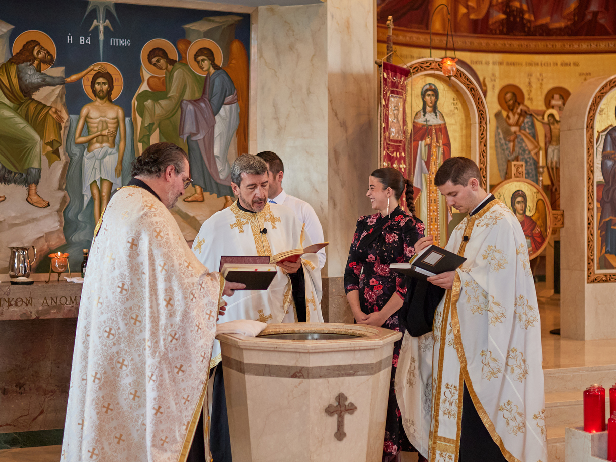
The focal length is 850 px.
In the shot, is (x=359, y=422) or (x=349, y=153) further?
(x=349, y=153)

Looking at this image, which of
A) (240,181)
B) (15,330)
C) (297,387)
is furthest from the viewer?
(15,330)

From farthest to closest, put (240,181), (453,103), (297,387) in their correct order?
(453,103) > (240,181) > (297,387)

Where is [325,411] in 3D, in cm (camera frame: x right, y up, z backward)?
(7, -76, -357)

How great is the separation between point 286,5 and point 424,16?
7.10 metres

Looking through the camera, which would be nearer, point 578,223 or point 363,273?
point 363,273

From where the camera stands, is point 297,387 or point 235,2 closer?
point 297,387

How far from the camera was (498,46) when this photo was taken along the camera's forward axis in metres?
13.8

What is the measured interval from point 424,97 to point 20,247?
3.76 metres

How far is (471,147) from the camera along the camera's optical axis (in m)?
7.63

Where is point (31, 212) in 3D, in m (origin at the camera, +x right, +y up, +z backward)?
(-2.00, 0.13, -6.06)

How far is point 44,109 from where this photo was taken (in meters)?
6.12

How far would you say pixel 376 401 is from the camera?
3.75 metres

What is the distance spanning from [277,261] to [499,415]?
128 cm

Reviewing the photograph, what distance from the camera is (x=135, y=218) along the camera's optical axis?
3.42 metres

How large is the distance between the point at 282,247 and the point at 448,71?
324 centimetres

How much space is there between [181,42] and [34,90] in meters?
1.16

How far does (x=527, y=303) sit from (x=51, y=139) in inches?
146

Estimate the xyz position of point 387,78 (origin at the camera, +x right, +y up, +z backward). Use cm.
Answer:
(61, 119, -664)

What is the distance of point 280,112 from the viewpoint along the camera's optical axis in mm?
6633

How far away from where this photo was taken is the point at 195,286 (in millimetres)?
3487

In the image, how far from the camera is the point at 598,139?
830cm

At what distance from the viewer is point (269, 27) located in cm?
665
